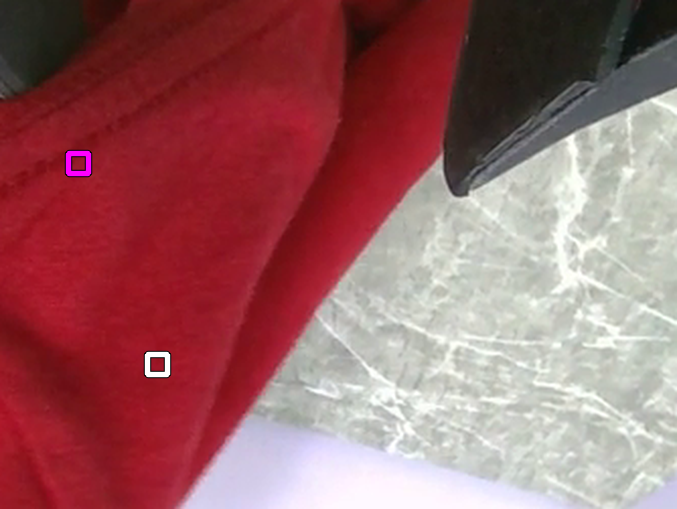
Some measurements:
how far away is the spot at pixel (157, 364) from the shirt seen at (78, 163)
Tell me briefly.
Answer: Close to 3.1 cm.
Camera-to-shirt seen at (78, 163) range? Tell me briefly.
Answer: Around 10.5 cm.
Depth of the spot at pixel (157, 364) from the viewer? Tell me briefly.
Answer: It's roughly 11.5 cm from the lens.
